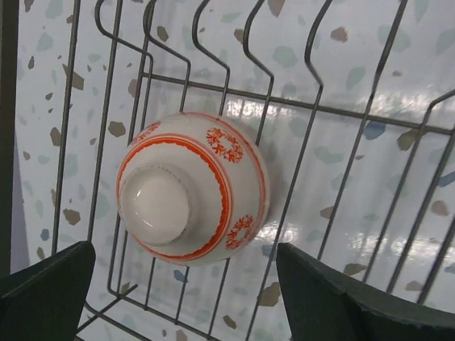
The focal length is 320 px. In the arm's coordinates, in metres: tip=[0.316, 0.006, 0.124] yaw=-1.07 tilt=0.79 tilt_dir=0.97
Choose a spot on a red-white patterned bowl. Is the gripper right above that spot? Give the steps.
Red-white patterned bowl: pixel (194, 189)
Spot straight below the gripper: (217, 227)
Error right in the image ≈ -0.011 m
Error up in the image ≈ 0.023 m
Image right, in the arm's axes = (cos(yaw), sin(yaw)) = (cos(-1.07), sin(-1.07)) = (0.480, -0.877)
Image up, in the arm's axes = (-sin(yaw), cos(yaw)) = (0.877, 0.480)
Move = error right × image right + error up × image up = -0.011 × (0.480, -0.877) + 0.023 × (0.877, 0.480) = (0.015, 0.021) m
Goal = tip + move = (0.316, 0.006) + (0.015, 0.021) = (0.331, 0.027) m
Length of the move = √(0.015² + 0.021²) = 0.026 m
Lined up (within 0.02 m)? 0.026 ≥ 0.02, so no
